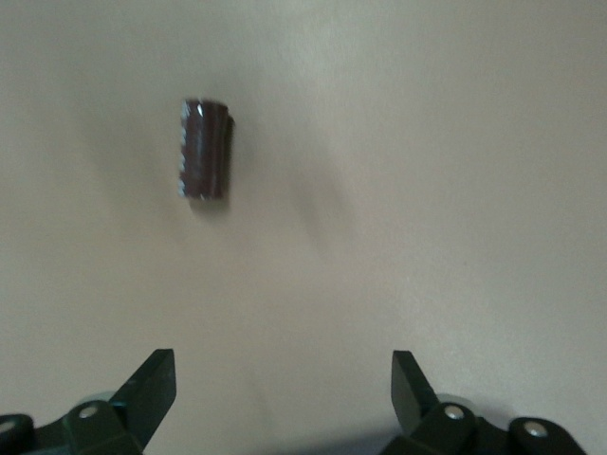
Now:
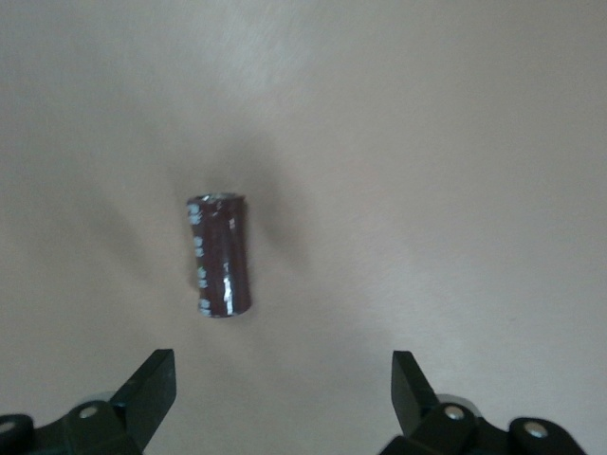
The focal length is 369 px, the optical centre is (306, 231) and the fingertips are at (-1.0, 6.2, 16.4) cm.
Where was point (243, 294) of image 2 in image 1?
[214, 184]
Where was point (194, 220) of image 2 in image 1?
[183, 116]
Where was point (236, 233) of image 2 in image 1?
[217, 135]
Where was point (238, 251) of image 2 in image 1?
[215, 148]
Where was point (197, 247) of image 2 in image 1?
[182, 137]
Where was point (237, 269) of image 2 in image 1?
[212, 162]
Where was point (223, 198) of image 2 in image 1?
[207, 101]
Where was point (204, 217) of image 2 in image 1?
[190, 113]
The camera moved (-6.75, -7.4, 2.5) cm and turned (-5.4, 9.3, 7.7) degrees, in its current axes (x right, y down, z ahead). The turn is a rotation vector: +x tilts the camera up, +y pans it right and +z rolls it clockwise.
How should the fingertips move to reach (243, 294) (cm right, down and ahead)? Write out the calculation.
Match in image 1: (214, 184)
Lens distortion: small
Without the rotation = (214, 184) rotated by (5.4, -9.3, -7.7) degrees = (137, 162)
Disparity in y = 162 - 294 = -132 px
Pixels from centre = 162 - 231 = -69 px
Depth = (focal length * move down - pixels from centre * move ahead) / disparity = (369 * (-7.4) - (-69) * 2.5) / (-132) = (-2730.6 - (-172.5)) / (-132) = -2558.1 / (-132) = 19.4 cm
Right of the camera = (x - centre x) * depth / focal length = (243 - 306) * 19.4 / 369 = -3.3 cm
Down from the camera = (y - centre y) * depth / focal length = (294 - 231) * 19.4 / 369 = 3.3 cm
From the fingertips = (right, down, depth) - fingertips = (-3.3, 3.3, 19.4) - (-1.0, 6.2, 16.4) = (-2.3, -2.9, 3.0) cm
If I closed now, would that point be between the fingertips? no
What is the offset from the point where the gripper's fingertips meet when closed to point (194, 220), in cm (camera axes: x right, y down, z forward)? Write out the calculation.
Match in image 1: (183, 116)
Lens distortion: small
Without the rotation = (183, 116) rotated by (5.4, -9.3, -7.7) degrees = (87, 90)
Disparity in y = 90 - 220 = -130 px
Pixels from centre = 90 - 231 = -141 px
Depth = (focal length * move down - pixels from centre * move ahead) / disparity = (369 * (-7.4) - (-141) * 2.5) / (-130) = (-2730.6 - (-352.5)) / (-130) = -2378.1 / (-130) = 18.3 cm
Right of the camera = (x - centre x) * depth / focal length = (194 - 306) * 18.3 / 369 = -5.6 cm
Down from the camera = (y - centre y) * depth / focal length = (220 - 231) * 18.3 / 369 = -0.5 cm
From the fingertips = (right, down, depth) - fingertips = (-5.6, -0.5, 18.3) - (-1.0, 6.2, 16.4) = (-4.6, -6.7, 1.9) cm
If I closed now, would that point be between the fingertips? no
